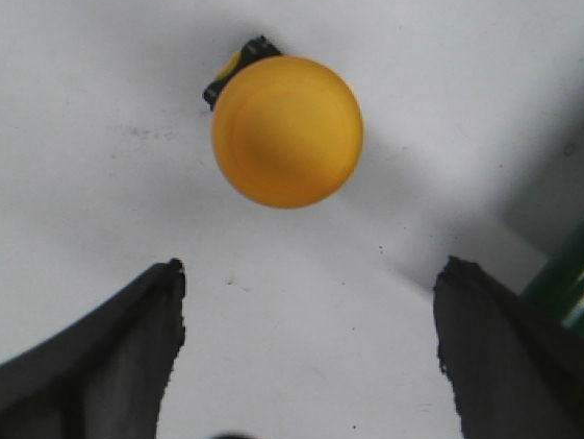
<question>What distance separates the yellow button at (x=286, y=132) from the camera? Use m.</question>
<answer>It's about 0.124 m away.</answer>
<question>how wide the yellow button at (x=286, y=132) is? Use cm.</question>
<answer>Just about 3.8 cm.</answer>
